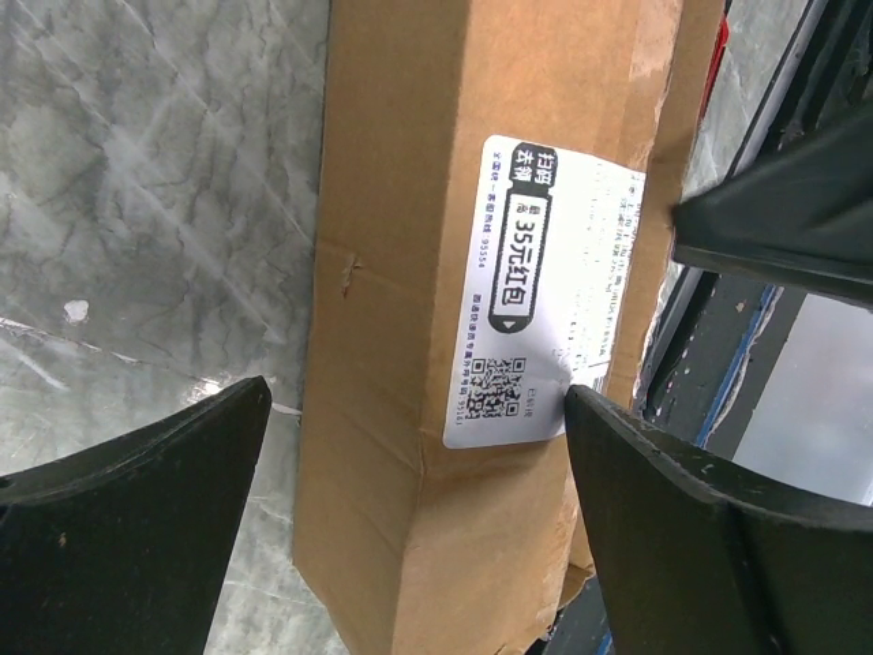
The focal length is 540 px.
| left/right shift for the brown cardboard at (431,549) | Right by 6 millimetres |
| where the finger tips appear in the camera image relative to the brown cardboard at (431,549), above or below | Above |
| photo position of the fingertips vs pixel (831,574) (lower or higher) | Higher |
